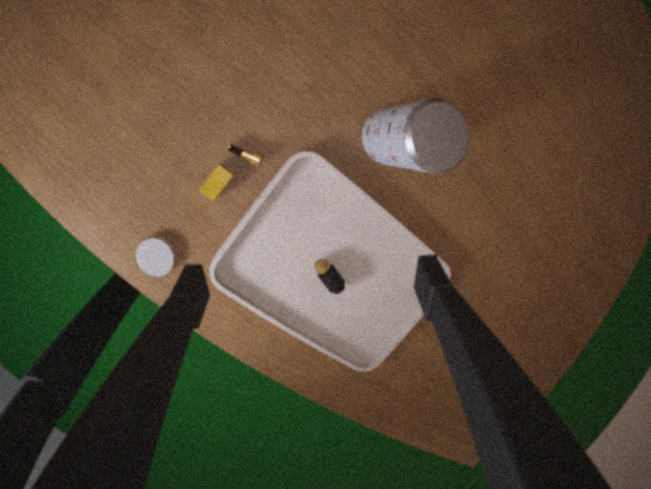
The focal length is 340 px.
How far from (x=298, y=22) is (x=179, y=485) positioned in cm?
205.3

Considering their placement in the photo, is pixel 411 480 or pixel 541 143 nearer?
pixel 541 143

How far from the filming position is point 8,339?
3.278ft

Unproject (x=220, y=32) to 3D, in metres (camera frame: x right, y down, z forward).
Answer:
(-0.113, -0.228, 0.305)

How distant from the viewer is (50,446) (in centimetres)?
105.1

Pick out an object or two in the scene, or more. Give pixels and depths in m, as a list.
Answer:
- plug (329, 276): 0.385 m
- can (418, 136): 0.261 m
- cap (156, 255): 0.351 m
- bolt (246, 155): 0.340 m
- block (216, 182): 0.335 m
- tray (333, 231): 0.395 m

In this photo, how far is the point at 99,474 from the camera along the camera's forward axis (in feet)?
0.172

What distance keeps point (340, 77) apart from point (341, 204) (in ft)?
0.481

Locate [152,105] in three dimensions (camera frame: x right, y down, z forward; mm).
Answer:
(-188, -149, 313)

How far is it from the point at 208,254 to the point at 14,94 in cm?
33.3

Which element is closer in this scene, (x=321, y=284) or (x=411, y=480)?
(x=321, y=284)

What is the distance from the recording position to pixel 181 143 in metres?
0.333

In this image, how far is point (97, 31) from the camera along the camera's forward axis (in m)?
0.269

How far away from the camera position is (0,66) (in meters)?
0.242

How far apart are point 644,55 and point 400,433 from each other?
97.2 centimetres

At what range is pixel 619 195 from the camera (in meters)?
0.512

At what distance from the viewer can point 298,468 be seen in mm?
1498
